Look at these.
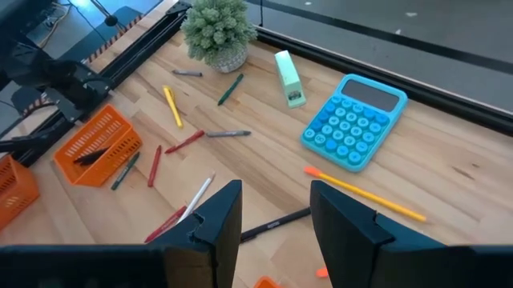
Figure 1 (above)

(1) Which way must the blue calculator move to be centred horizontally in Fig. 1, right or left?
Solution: left
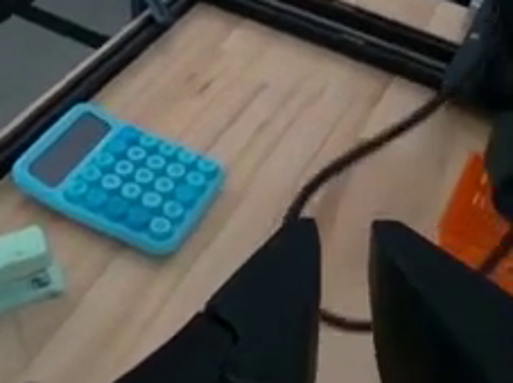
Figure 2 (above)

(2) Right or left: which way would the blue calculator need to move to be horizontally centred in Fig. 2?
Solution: right
